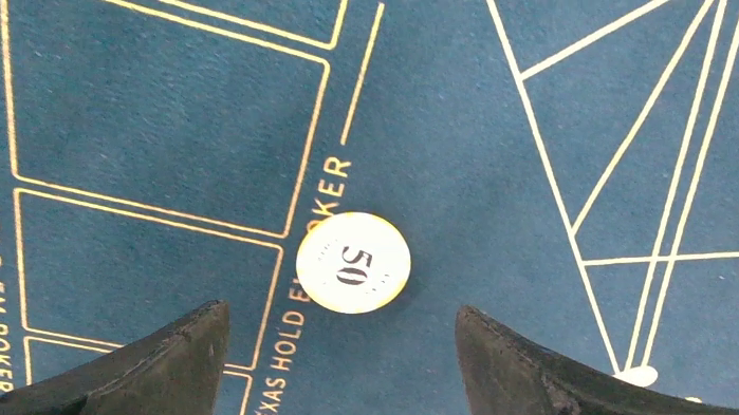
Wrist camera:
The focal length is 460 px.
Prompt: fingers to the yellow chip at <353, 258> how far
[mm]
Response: 21 mm

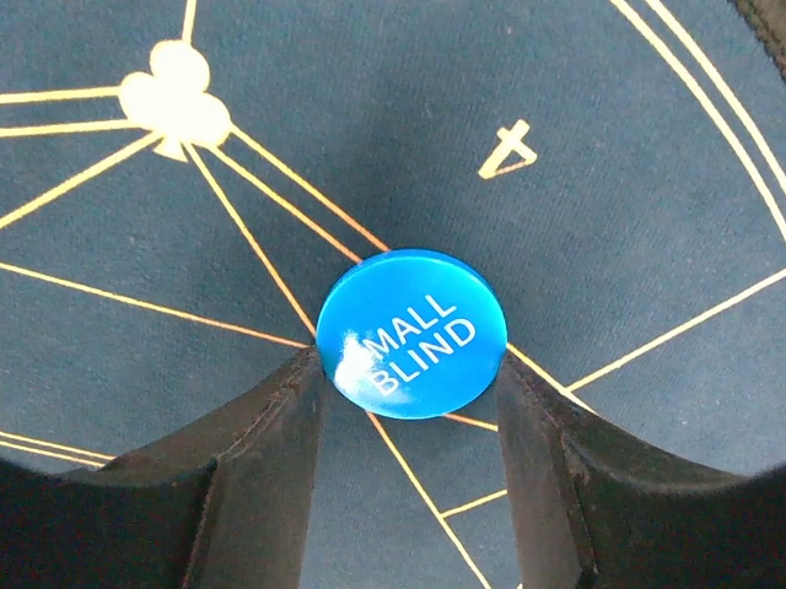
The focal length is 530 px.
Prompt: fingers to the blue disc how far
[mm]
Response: 17 mm

